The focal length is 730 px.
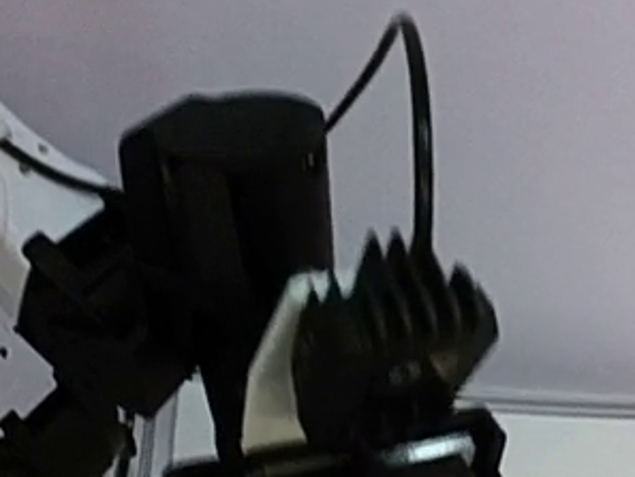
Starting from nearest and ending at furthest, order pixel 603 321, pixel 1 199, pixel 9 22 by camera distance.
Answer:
pixel 1 199, pixel 9 22, pixel 603 321

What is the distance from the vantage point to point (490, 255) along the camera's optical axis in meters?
0.655

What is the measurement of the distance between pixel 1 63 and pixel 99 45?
0.271ft

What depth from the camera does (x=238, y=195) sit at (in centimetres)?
22.2

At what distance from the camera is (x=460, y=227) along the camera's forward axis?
0.633m

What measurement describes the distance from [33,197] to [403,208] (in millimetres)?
371

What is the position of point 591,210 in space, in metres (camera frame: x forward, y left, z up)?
(0.626, -0.246, 0.025)

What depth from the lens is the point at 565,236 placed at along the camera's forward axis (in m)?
0.643

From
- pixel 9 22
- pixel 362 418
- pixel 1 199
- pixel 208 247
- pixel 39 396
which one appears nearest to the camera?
pixel 362 418

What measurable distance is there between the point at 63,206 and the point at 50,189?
0.011 m

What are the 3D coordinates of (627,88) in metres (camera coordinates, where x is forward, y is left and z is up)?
(0.547, -0.250, 0.123)

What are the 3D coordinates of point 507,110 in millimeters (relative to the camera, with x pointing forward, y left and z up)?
(559, -150, 102)

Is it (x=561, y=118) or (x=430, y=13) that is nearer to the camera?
(x=430, y=13)

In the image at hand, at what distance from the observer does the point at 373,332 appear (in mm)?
136

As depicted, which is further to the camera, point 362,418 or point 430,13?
point 430,13

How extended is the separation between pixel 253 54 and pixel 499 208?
0.252m

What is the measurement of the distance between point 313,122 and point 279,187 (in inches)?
1.31

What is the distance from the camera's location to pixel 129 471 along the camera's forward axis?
21.95 inches

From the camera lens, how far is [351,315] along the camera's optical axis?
13.8 centimetres

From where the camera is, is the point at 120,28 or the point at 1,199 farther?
the point at 120,28

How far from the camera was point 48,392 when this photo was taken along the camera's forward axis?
41.9cm

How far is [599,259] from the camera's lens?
2.177 ft

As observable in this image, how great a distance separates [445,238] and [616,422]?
0.286m
